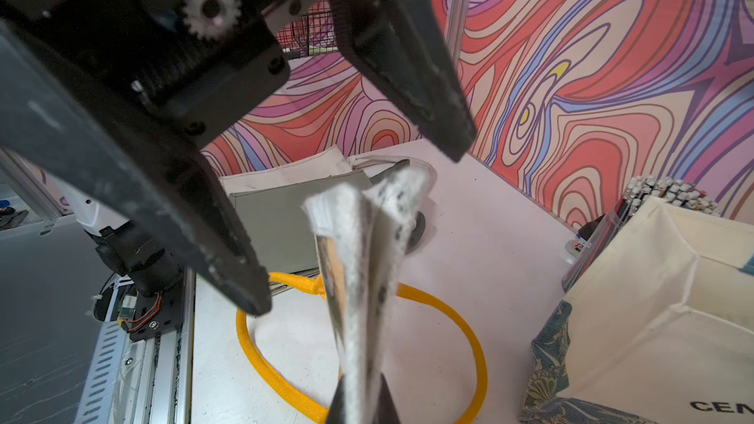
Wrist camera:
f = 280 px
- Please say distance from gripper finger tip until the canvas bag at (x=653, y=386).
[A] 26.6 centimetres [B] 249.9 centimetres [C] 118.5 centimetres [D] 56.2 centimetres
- A
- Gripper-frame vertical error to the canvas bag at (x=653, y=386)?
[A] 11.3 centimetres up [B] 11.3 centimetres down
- B
